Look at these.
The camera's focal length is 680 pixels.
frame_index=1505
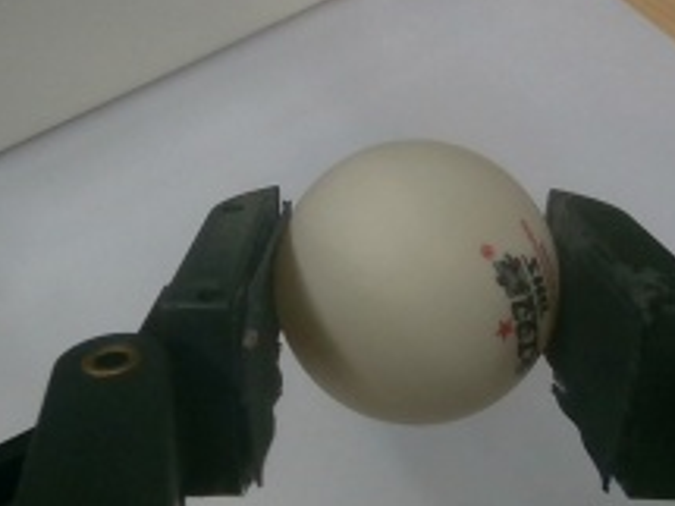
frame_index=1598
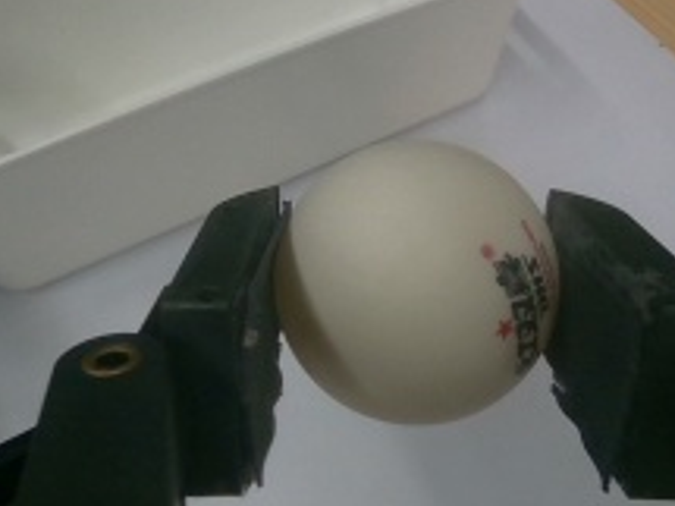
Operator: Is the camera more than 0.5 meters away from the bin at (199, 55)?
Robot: No.
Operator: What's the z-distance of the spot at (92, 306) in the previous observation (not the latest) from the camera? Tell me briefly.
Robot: Approximately 0.293 meters.
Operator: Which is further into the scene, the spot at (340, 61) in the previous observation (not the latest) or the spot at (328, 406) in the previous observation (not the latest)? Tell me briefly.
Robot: Looks like the spot at (340, 61) in the previous observation (not the latest).
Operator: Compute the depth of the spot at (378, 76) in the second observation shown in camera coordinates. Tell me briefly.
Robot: The spot at (378, 76) in the second observation shown sits about 0.294 meters away.
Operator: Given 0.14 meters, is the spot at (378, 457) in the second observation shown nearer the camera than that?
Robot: No.
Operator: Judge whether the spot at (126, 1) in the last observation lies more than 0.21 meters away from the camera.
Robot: Yes.
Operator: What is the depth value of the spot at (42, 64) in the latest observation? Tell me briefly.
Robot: Its depth is about 0.314 meters.
